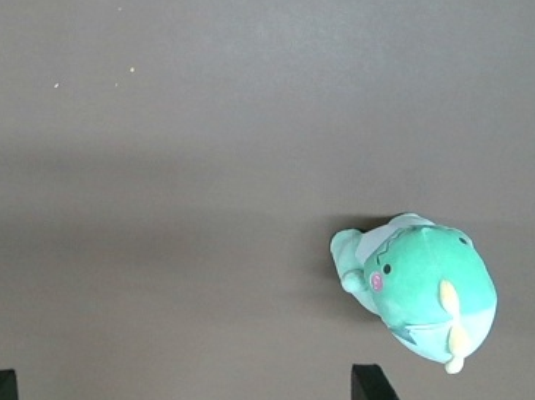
Along the viewing direction, how far away is the green plush toy at pixel 412,270?
A. 222 millimetres
B. 450 millimetres
B
Determine the physical width of the green plush toy at pixel 412,270.
A. 150 millimetres
B. 97 millimetres
B
The green plush toy at pixel 412,270 — real length?
A. 49 millimetres
B. 146 millimetres
C. 84 millimetres
D. 251 millimetres
B
